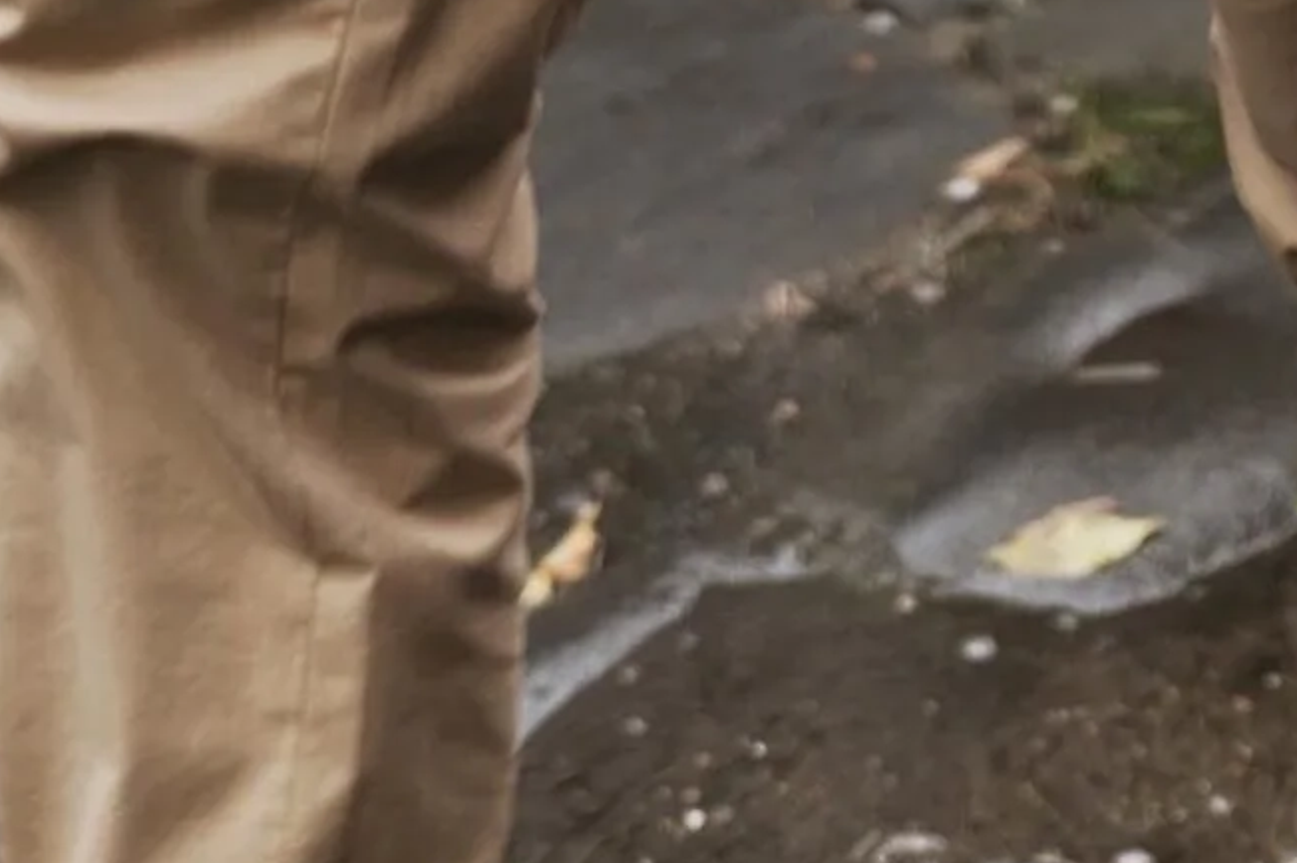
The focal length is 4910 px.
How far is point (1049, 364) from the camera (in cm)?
233.9
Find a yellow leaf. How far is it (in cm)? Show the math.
Position in the image: (1073, 541)
Edges: (987, 561), (1160, 521)
Size in the image = √((1160 - 987)² + (561 - 521)²) = 178 px
Physical size ≈ 7.9 cm
Distance = focal length × physical size / size in the image = 4910 × 7.9 / 178 = 217.9 cm
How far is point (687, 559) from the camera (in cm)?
217.0
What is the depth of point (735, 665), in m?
2.09
